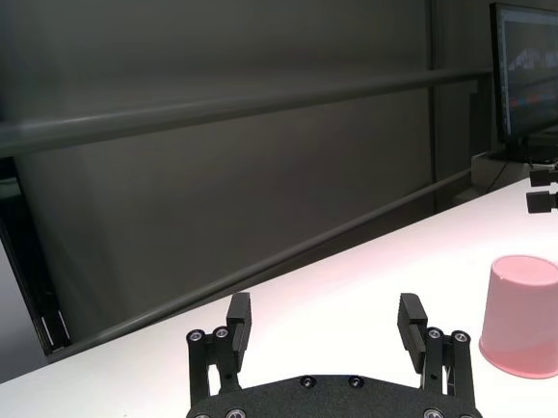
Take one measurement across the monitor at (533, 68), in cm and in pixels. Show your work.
Actual size ≈ 36.1 cm
Edges: (532, 8), (535, 131)
Apparent size = √((535 - 532)² + (131 - 8)²) = 123 px
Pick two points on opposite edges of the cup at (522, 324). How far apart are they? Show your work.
Actual size ≈ 9.9 cm
Edges: (522, 255), (522, 377)
Apparent size = 377 - 255 = 122 px
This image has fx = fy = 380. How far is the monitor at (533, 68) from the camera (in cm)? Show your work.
Distance = focal length × actual size / apparent size = 380 × 36.1 / 123 = 111.5 cm
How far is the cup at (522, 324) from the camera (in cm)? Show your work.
Distance = focal length × actual size / apparent size = 380 × 9.9 / 122 = 30.8 cm
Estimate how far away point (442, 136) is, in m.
1.554
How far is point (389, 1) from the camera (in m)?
1.243
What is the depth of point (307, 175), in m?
1.135
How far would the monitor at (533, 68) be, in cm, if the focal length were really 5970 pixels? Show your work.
Distance = focal length × actual size / apparent size = 5970 × 36.1 / 123 = 1752.2 cm
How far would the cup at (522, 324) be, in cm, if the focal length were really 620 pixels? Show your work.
Distance = focal length × actual size / apparent size = 620 × 9.9 / 122 = 50.3 cm
